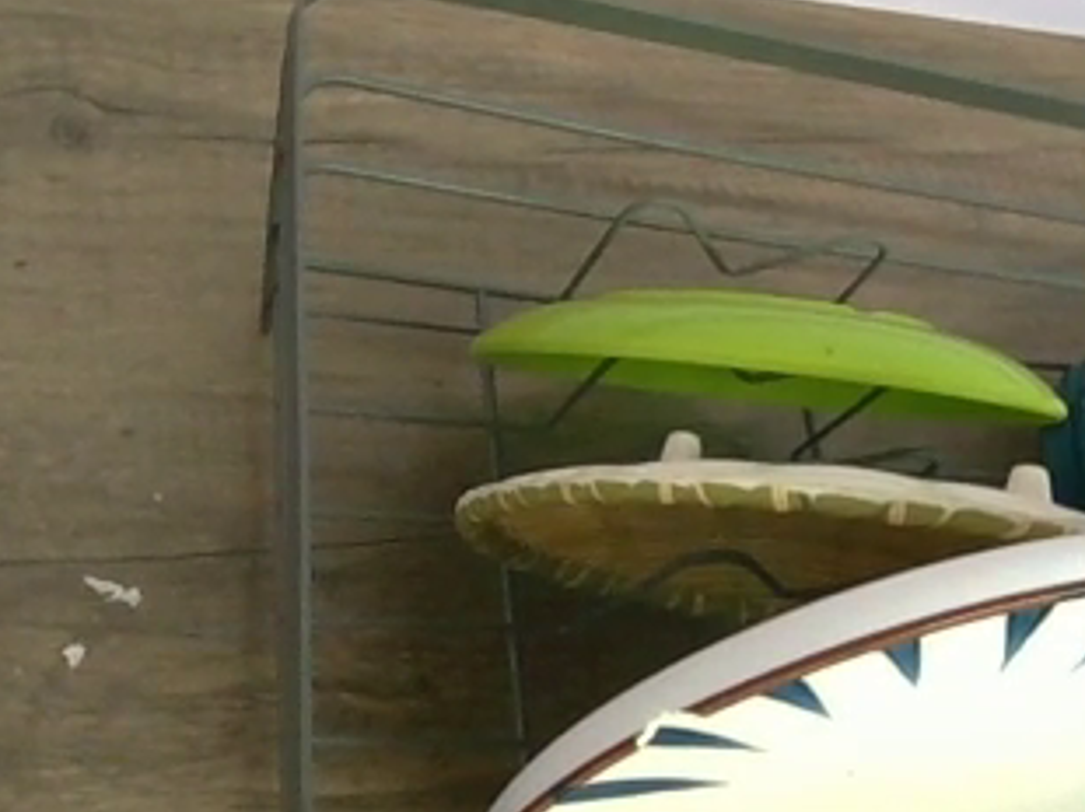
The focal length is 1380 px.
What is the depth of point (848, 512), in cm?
23.7
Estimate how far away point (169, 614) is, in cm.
35.6
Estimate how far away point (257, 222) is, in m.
0.416
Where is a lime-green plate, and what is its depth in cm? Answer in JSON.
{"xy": [810, 355], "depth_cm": 28.5}
